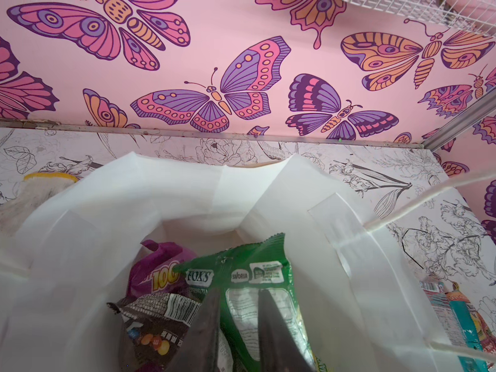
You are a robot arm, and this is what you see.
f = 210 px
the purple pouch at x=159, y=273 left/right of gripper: left
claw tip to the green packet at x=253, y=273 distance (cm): 5.3
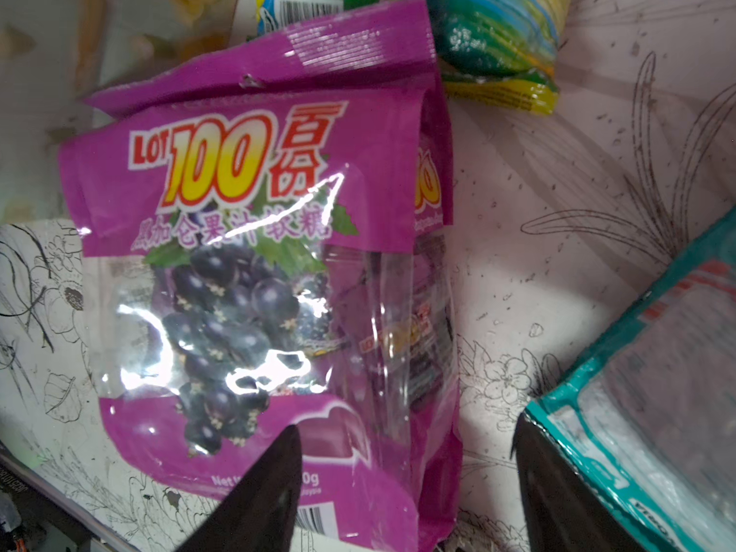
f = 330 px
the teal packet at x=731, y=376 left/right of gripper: right
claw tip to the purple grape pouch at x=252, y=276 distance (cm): 6.5
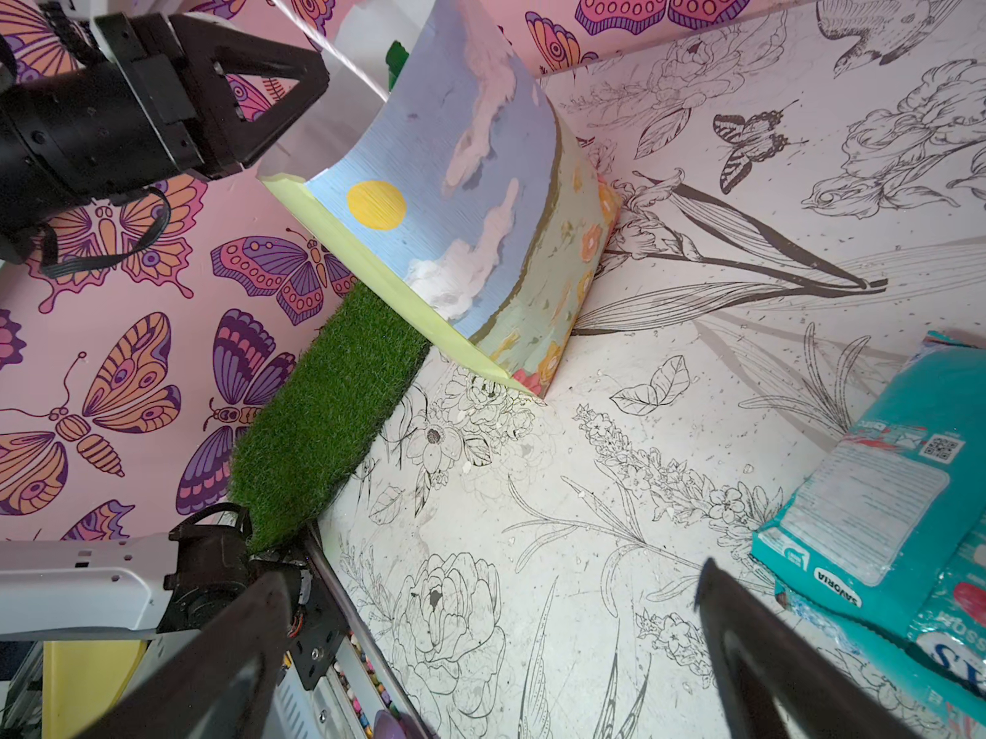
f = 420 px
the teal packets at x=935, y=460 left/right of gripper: right
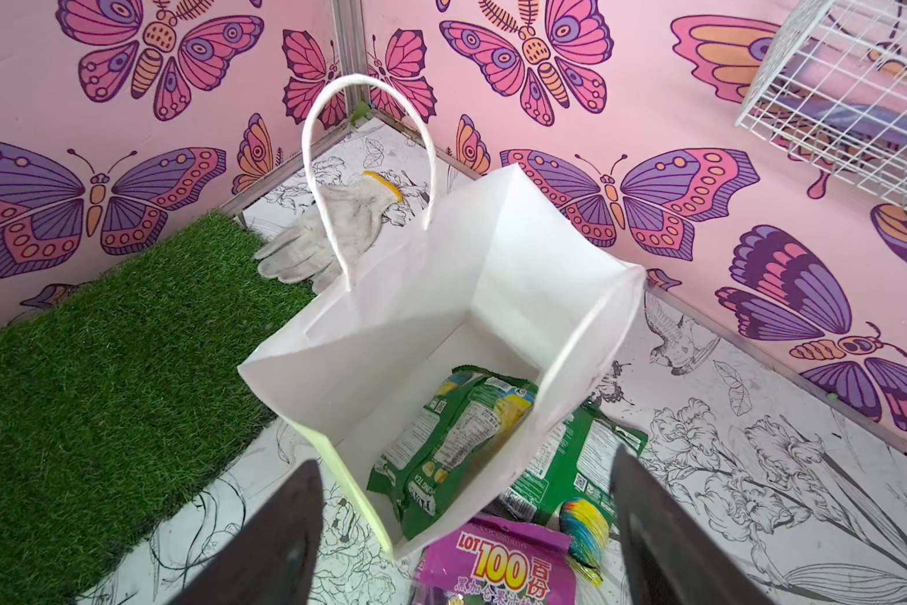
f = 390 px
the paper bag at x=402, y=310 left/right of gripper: left
